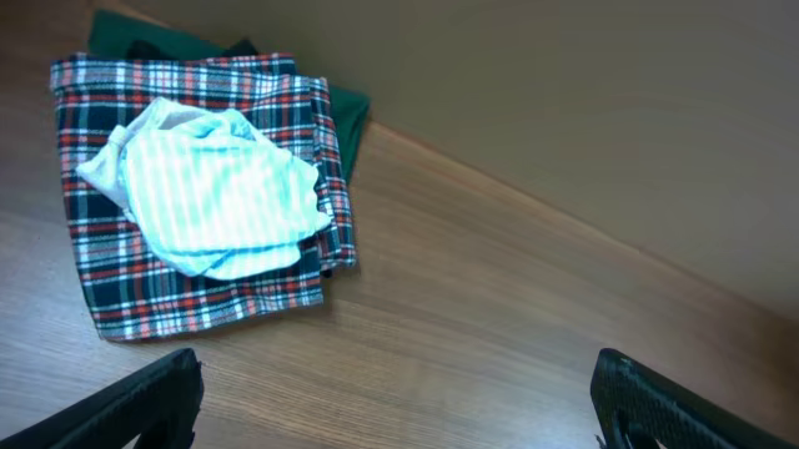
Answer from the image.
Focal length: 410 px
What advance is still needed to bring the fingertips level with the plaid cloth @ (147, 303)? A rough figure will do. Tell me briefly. The plaid cloth is 202 mm ahead.
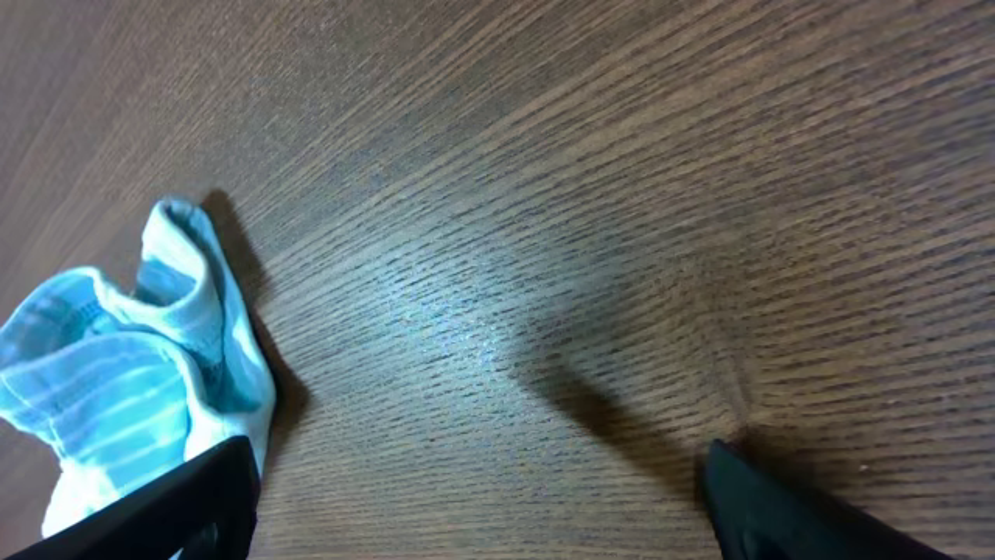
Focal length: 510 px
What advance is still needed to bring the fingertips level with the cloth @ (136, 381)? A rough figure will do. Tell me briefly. The cloth is 77 mm ahead.
